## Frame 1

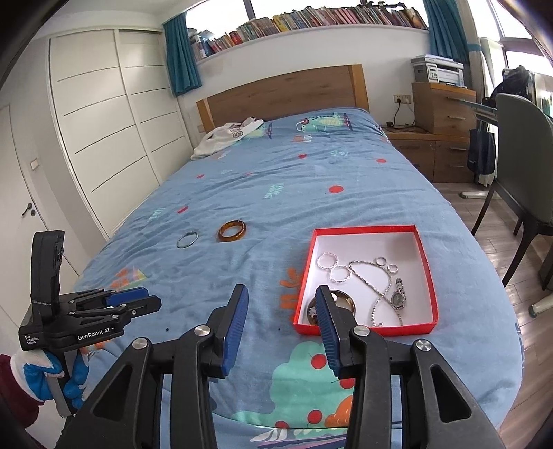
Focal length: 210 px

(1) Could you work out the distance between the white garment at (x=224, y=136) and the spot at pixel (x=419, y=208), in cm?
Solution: 148.3
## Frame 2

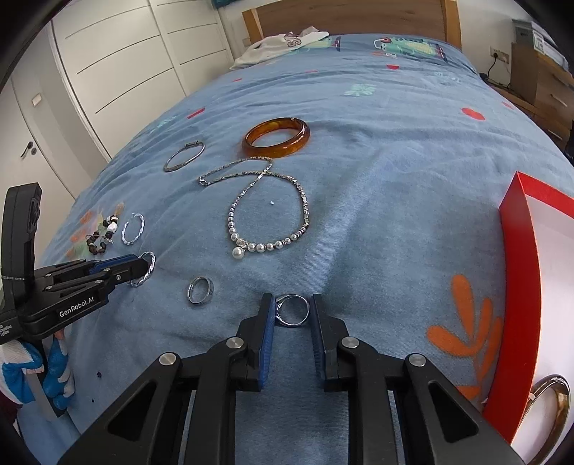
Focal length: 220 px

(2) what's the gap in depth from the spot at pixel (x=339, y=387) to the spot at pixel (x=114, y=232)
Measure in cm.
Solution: 15.7
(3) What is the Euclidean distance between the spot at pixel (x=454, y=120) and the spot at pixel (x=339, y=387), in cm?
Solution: 32.7
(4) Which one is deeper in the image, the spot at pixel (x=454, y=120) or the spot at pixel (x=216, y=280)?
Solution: spot at pixel (x=454, y=120)
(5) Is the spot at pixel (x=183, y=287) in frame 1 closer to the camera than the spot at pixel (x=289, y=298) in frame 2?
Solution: no
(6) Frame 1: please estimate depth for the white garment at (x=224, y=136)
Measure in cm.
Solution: 149.0
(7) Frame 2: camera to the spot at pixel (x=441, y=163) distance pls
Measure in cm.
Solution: 15.5
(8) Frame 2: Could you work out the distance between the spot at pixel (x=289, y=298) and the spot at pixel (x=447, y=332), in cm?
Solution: 8.6
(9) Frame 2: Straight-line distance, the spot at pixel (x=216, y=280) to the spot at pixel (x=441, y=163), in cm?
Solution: 20.6
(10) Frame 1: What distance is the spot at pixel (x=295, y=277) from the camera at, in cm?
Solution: 38.0
